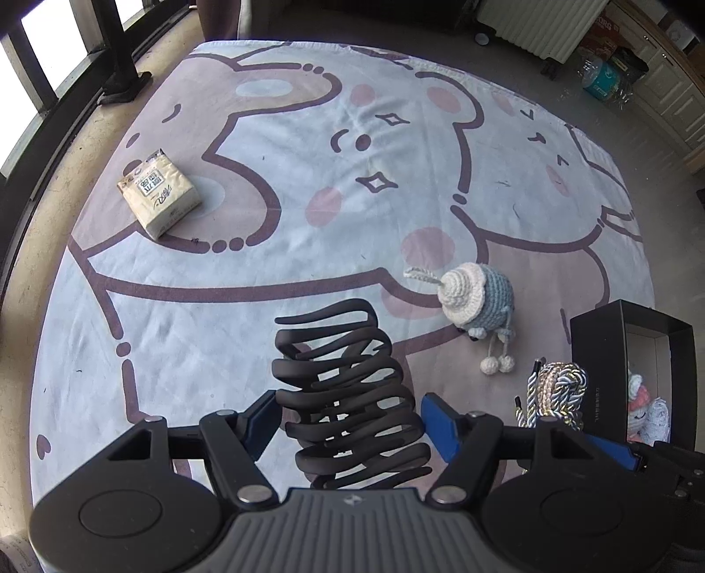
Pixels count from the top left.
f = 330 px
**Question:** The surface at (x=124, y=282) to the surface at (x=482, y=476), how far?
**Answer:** 28.3 cm

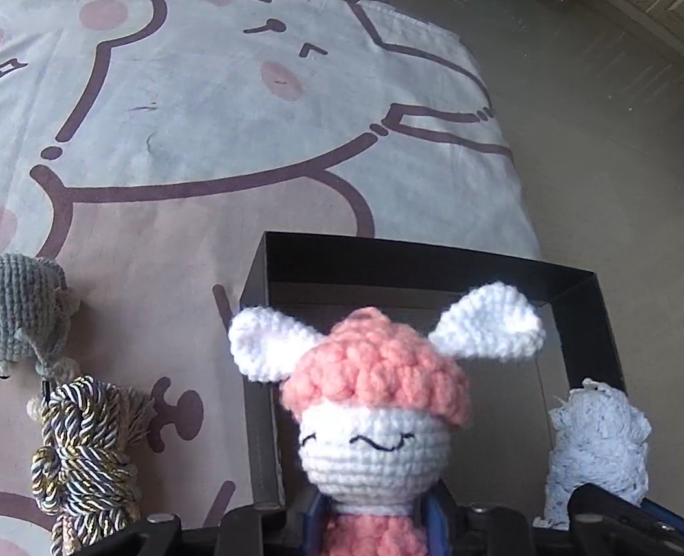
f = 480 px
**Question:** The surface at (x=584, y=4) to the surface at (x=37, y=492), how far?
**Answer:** 180.4 cm

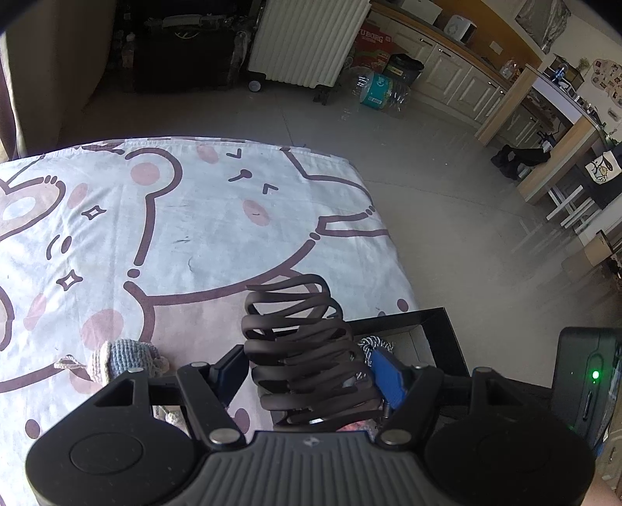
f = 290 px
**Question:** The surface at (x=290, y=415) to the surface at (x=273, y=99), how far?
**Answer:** 109.4 cm

